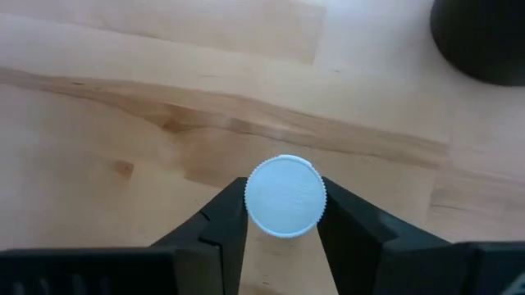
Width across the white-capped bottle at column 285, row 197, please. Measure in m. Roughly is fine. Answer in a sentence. To grasp the white-capped bottle at column 285, row 197, the gripper must open about 0.03m.
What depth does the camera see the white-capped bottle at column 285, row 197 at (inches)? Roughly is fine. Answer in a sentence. Measured from the camera, the white-capped bottle at column 285, row 197 is 4in away.
